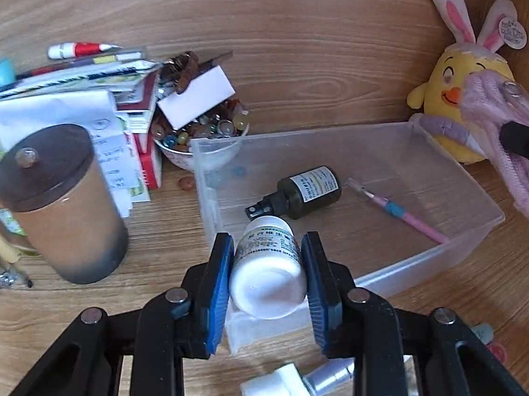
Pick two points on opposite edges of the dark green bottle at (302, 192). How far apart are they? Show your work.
Physical size ≈ 9.2 cm
Edge pixels: (248, 216), (337, 177)
Size in the image = √((337 − 248)² + (216 − 177)²) = 97 px
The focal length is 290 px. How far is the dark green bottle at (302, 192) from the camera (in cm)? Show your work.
Distance from the camera = focal length × physical size ÷ size in the image = 290 × 9.2 ÷ 97 = 27.5 cm
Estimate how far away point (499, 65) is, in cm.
28.5
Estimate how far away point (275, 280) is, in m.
0.09
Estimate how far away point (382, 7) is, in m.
0.32
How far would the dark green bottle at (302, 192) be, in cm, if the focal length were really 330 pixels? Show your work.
Distance from the camera = focal length × physical size ÷ size in the image = 330 × 9.2 ÷ 97 = 31.3 cm
